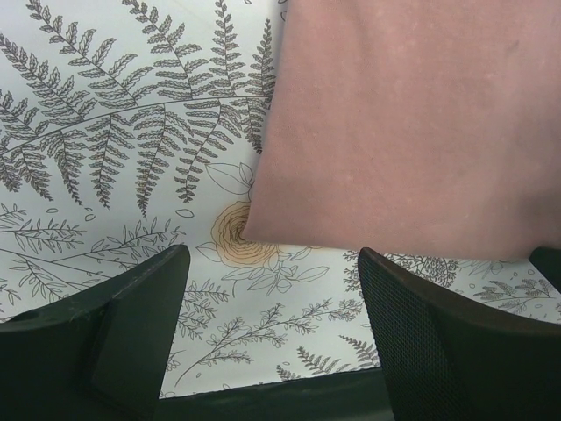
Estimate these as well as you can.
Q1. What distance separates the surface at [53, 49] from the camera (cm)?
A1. The surface at [53, 49] sits about 14.1 cm away.

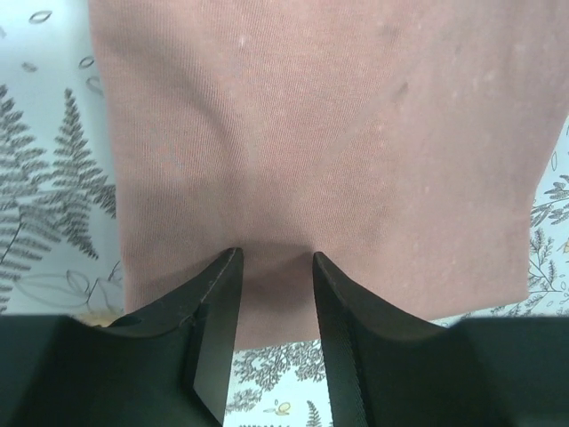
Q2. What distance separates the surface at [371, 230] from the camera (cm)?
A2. The surface at [371, 230] sits about 15.8 cm away.

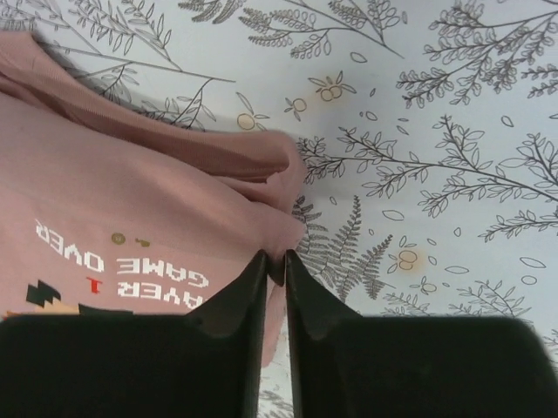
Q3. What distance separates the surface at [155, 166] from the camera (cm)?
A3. The surface at [155, 166] sits about 15.1 cm away.

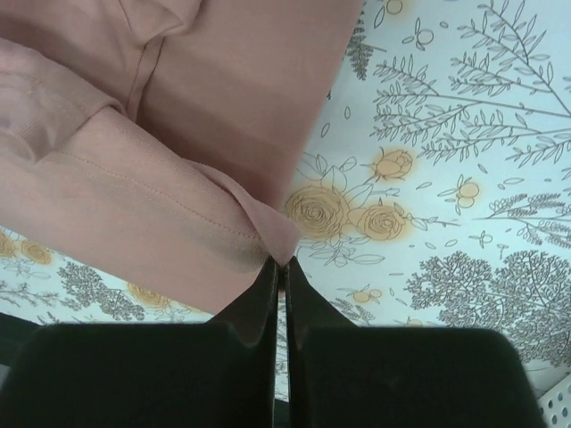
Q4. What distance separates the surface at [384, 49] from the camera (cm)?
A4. The surface at [384, 49] sits about 16.4 cm away.

